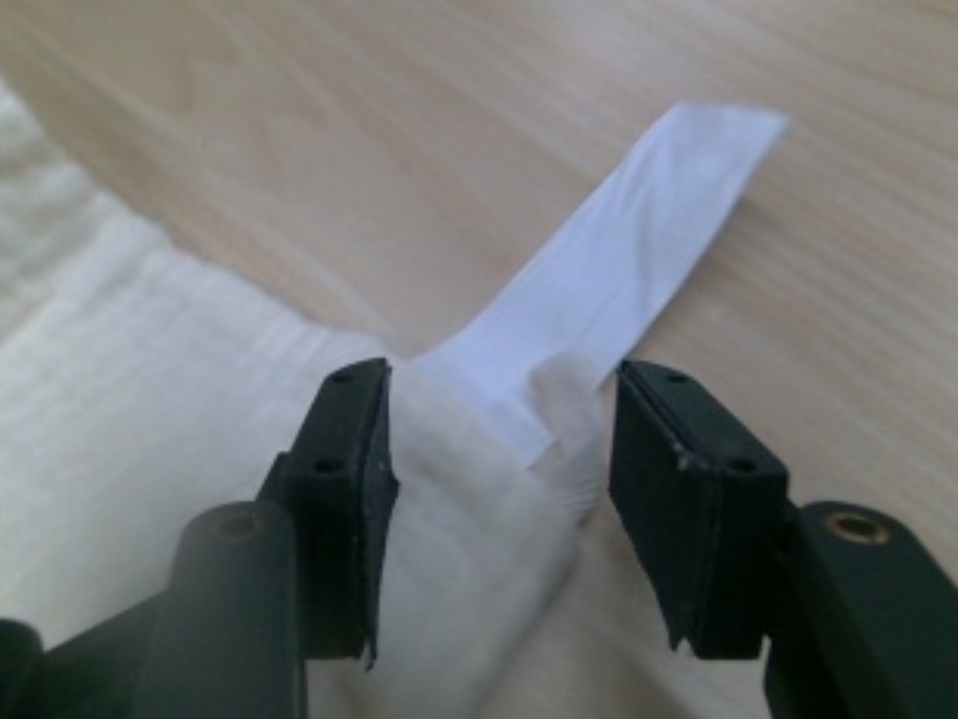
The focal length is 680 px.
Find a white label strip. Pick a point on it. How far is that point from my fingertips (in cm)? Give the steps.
Where the fingertips would meet: pixel (496, 425), depth: about 11.2 cm
White label strip: pixel (580, 303), depth: about 13.8 cm
Forward = object depth - fingertip depth = 13.8 - 11.2 = 2.6 cm
Right of the fingertips: about 1.9 cm
Down from the fingertips: about -2.3 cm
Distance = sqrt(forward^2 + right^2 + down^2) = sqrt(2.6^2 + 1.9^2 + (-2.3)^2) = 4.0 cm
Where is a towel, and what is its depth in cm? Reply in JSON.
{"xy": [54, 381], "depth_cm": 13.4}
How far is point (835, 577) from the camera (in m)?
0.06
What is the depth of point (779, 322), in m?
0.13
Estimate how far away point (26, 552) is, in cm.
11.7
